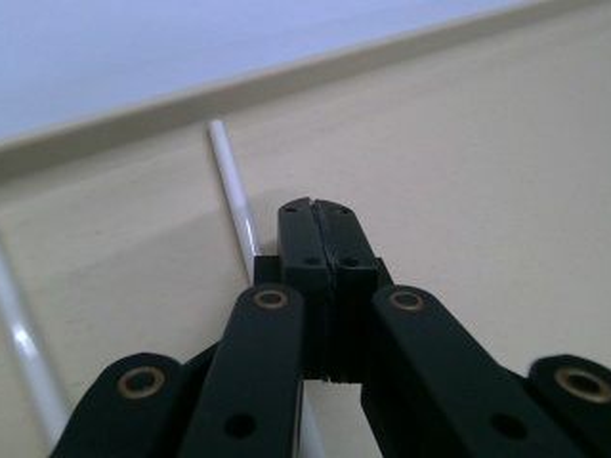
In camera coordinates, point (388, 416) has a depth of 7.0 centimeters.
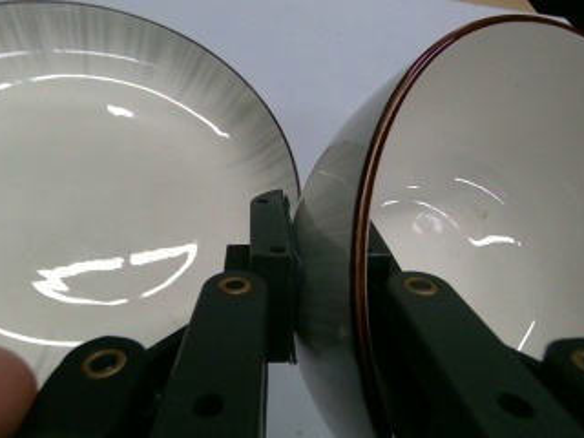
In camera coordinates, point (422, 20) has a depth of 40.0 centimeters.
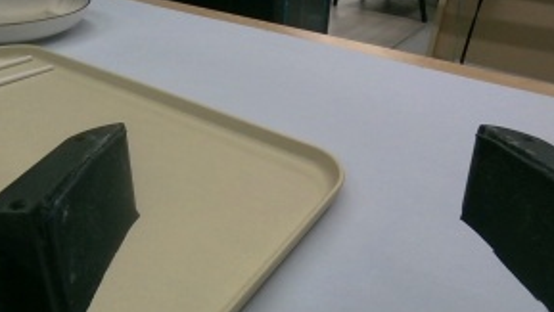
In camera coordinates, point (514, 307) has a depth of 18.8 centimeters.
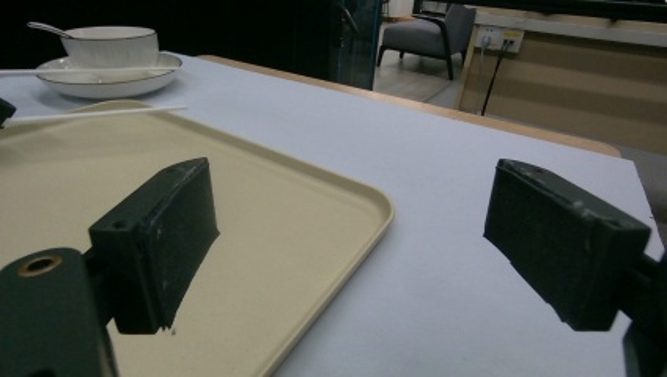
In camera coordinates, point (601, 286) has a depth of 7.4 centimeters.
